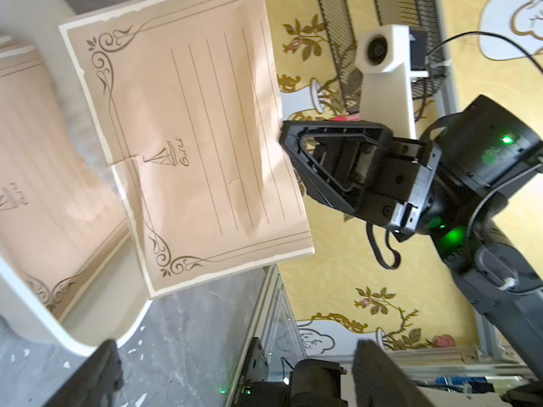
How far from the tips of my gripper is the tan stationery paper sheet at x=172, y=53? Use a full sentence. -> Measured at the fingertips, my distance to the tan stationery paper sheet at x=172, y=53 is 156 mm.
